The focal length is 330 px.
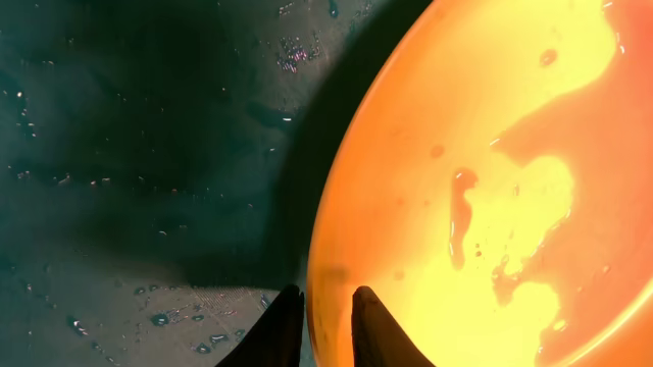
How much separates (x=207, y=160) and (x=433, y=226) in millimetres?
77

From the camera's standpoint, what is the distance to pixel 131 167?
3.12 inches

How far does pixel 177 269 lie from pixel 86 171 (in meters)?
0.033

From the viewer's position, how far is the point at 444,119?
0.336ft

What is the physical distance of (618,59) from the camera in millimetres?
113

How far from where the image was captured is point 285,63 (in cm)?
8.2

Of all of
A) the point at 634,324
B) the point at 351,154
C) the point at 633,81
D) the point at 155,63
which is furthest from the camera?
the point at 634,324

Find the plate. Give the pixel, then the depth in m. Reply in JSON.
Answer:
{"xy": [490, 174], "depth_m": 0.115}

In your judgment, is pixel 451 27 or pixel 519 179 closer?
pixel 451 27

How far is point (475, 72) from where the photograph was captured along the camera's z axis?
100 mm

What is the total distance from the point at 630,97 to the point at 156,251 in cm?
16.7

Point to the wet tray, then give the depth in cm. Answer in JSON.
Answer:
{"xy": [122, 153], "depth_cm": 7.8}

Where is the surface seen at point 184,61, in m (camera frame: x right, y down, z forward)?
(-0.033, -0.028, 0.076)

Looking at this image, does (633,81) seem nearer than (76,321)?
No

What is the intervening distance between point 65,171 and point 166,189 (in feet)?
0.072

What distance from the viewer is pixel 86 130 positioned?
7.5 cm

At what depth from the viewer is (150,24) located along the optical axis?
72 mm

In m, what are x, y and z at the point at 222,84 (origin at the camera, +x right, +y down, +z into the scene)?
(-0.025, -0.024, 0.079)

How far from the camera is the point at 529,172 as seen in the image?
121 mm
